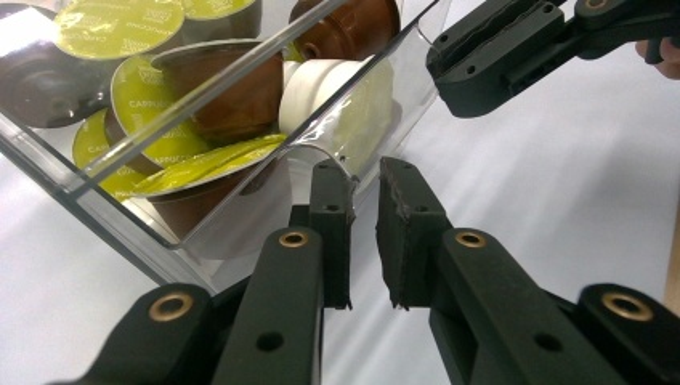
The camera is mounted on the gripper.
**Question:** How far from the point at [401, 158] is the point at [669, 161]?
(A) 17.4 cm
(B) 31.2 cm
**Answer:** (A) 17.4 cm

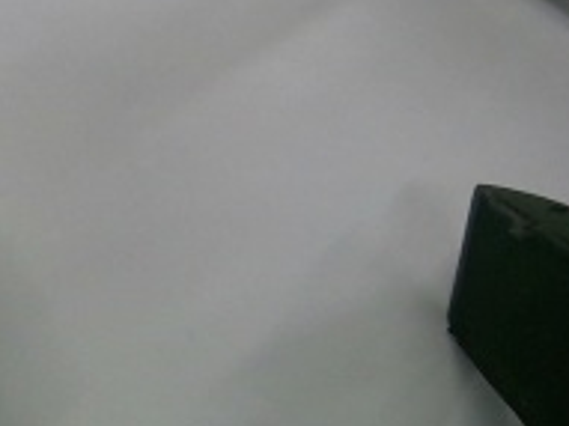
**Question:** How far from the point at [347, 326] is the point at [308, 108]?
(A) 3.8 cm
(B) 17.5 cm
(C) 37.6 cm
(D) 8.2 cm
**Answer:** (A) 3.8 cm

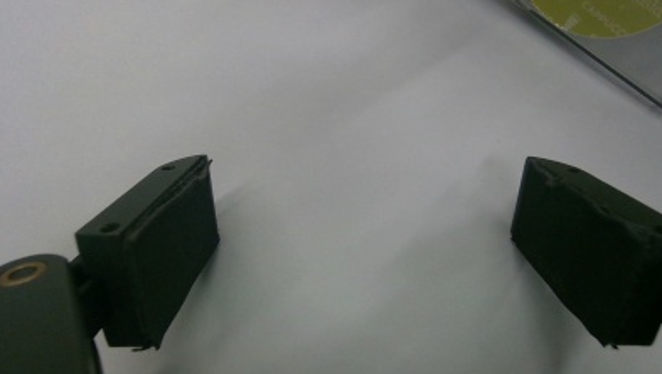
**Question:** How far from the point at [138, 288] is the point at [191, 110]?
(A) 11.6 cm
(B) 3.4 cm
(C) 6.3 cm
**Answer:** (C) 6.3 cm

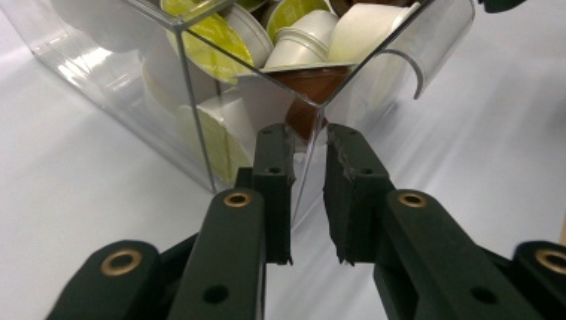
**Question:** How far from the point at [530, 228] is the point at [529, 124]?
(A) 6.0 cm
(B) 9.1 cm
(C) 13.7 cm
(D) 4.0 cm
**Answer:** (B) 9.1 cm

